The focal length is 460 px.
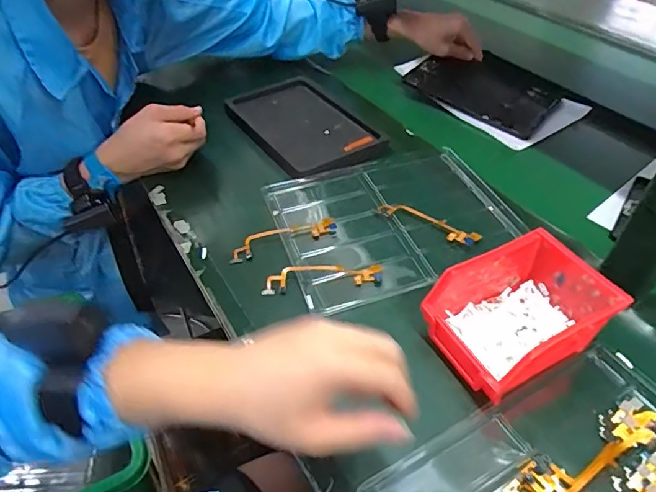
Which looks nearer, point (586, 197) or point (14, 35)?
point (14, 35)

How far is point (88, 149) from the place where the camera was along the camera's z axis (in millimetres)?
674

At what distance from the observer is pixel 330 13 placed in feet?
2.818

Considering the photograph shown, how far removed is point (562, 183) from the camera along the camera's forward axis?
687mm

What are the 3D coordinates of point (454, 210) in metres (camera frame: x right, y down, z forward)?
(0.157, -0.044, 0.571)

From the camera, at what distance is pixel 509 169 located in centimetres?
71.5

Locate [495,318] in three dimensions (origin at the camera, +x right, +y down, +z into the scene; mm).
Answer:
(161, 70, 443)

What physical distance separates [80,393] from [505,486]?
12.30 inches

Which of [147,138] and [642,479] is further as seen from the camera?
[147,138]

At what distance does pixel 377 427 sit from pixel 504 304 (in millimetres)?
243

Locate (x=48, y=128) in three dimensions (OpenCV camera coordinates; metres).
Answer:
(-0.379, -0.159, 0.636)

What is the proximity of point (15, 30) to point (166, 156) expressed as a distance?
0.221m

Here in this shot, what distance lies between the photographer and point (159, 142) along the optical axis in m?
0.623

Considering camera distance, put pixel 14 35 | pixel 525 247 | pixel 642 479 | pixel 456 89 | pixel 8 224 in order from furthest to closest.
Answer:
pixel 456 89 > pixel 8 224 > pixel 14 35 > pixel 525 247 > pixel 642 479

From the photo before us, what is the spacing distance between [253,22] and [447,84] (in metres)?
0.369

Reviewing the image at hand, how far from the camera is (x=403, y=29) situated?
33.73 inches

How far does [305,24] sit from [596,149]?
2.047 feet

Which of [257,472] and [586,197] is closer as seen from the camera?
[257,472]

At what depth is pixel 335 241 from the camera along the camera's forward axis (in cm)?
54.4

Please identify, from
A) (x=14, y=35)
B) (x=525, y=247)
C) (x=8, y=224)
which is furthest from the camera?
(x=8, y=224)

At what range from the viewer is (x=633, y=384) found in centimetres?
40.4

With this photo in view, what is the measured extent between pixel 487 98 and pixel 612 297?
0.533 meters

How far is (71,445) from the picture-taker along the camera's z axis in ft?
1.086
